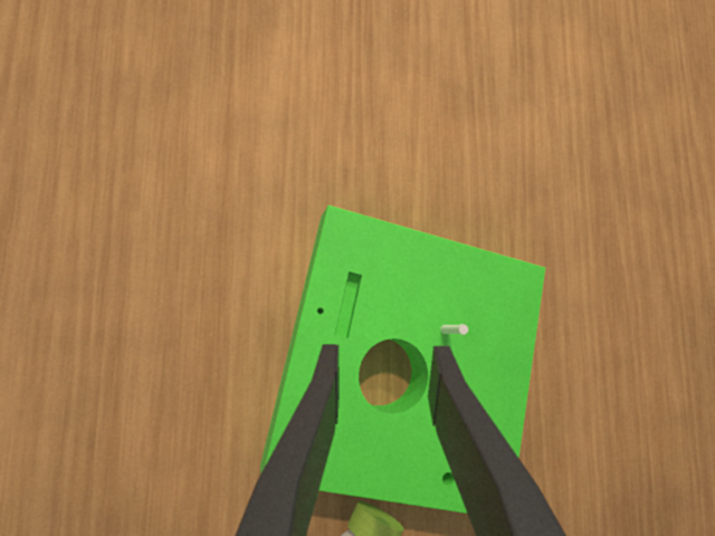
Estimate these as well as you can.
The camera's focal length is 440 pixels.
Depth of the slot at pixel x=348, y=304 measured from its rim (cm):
0.7
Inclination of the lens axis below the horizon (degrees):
74
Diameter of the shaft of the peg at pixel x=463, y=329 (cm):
0.6
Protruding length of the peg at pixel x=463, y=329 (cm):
2.6
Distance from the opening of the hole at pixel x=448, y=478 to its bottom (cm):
0.9
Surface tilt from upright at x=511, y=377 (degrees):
90
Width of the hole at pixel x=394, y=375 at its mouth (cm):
4.5
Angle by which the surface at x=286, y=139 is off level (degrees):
0
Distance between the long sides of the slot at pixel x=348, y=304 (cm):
0.9
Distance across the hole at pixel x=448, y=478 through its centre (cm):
0.8
